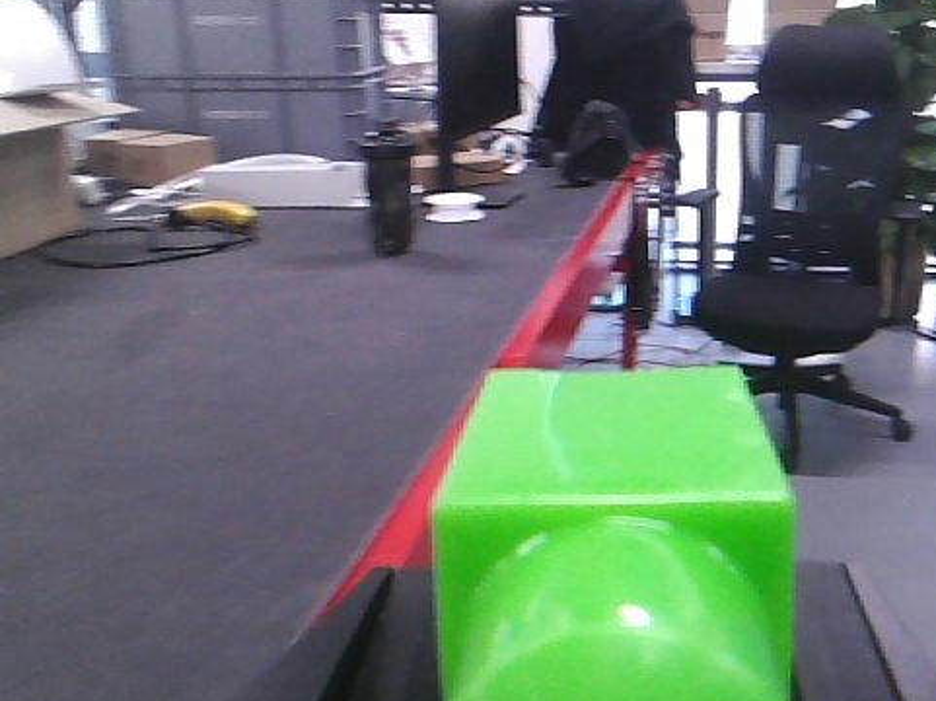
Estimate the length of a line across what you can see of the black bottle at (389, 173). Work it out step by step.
Real size ≈ 19.4 cm
Edge pixels: (384, 127), (400, 255)
Apparent size = √((400 - 384)² + (255 - 127)²) = 129 px
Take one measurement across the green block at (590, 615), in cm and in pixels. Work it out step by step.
Real size ≈ 3.4 cm
Edge pixels: (436, 615), (792, 615)
Apparent size = 792 - 436 = 356 px
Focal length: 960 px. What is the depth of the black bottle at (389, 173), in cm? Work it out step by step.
Depth = focal length × real size / apparent size = 960 × 19.4 / 129 = 144.4 cm
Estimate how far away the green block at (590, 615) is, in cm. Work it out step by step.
Depth = focal length × real size / apparent size = 960 × 3.4 / 356 = 9.2 cm
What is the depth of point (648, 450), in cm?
10.1
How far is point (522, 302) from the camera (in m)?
1.254
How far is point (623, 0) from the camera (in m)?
2.354
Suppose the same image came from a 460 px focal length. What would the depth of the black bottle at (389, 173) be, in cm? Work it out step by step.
Depth = focal length × real size / apparent size = 460 × 19.4 / 129 = 69.2 cm
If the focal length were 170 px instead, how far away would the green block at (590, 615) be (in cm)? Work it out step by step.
Depth = focal length × real size / apparent size = 170 × 3.4 / 356 = 1.6 cm
